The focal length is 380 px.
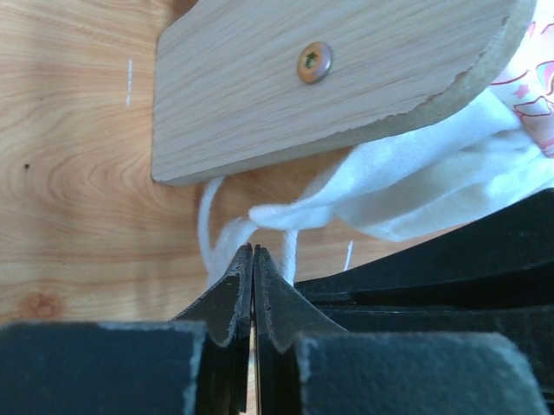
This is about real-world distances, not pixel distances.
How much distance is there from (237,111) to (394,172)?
0.190 ft

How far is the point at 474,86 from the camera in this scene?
8.6cm

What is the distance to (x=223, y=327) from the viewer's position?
7.4 cm

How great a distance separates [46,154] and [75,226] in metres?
0.03

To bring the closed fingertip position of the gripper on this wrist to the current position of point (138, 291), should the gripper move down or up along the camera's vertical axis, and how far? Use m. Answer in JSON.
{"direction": "down", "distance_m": 0.019}

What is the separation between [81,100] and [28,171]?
0.124 feet

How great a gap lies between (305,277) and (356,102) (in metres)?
0.17

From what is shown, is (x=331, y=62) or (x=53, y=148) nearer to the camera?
(x=331, y=62)

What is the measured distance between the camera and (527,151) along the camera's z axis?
172 millimetres

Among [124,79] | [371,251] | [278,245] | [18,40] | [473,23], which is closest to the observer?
[473,23]

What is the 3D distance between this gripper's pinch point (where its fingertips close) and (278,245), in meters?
0.07

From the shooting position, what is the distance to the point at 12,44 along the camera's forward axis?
5.35 inches

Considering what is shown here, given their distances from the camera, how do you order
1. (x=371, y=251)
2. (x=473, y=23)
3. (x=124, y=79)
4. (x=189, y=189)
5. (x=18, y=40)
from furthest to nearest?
(x=371, y=251), (x=189, y=189), (x=124, y=79), (x=18, y=40), (x=473, y=23)

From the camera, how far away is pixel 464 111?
0.12 m

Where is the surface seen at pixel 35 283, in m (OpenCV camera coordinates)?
(-0.091, 0.028, 0.134)

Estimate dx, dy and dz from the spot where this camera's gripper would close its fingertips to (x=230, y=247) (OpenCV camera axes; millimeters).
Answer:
(-14, 1, 36)

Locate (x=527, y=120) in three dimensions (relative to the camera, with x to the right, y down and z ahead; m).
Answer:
(0.091, -0.032, 0.140)

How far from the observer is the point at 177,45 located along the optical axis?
6.60 inches

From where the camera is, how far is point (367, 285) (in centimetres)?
13.9

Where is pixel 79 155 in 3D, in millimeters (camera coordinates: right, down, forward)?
(-82, -22, 150)

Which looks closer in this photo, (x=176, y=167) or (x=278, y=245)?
(x=176, y=167)

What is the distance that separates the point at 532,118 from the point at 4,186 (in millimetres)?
192

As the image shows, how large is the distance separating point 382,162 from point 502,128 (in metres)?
0.05

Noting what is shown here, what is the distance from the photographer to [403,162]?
0.12 m

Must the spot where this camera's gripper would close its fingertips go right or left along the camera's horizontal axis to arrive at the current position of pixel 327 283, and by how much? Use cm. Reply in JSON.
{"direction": "right", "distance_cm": 2.9}

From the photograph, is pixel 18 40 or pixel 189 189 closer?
pixel 18 40

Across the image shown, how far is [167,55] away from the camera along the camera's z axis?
0.17 m
